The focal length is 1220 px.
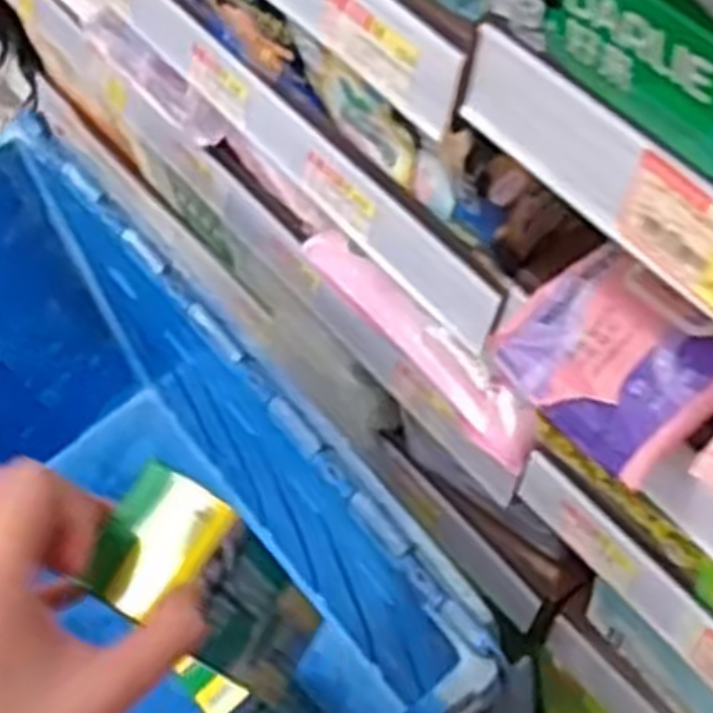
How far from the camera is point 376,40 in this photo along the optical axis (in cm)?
52.0

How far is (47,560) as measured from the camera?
42.4 centimetres

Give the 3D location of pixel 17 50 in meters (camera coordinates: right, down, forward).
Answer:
(-0.407, -0.369, 1.505)

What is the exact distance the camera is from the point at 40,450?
1.16m

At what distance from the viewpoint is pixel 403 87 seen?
20.25 inches

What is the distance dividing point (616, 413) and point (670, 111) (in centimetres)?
17.2

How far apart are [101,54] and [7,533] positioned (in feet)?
2.29

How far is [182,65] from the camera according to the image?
2.642 feet

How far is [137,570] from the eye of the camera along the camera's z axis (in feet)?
1.56

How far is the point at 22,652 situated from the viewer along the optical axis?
1.326 feet

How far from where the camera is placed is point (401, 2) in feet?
1.66

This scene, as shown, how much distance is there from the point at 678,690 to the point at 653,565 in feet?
0.78

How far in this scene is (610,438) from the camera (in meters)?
0.53

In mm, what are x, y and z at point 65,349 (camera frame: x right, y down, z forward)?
(-259, -6, 1117)

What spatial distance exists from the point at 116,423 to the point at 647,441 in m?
0.75

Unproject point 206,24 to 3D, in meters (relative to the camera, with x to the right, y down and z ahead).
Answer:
(-0.090, -0.201, 0.746)
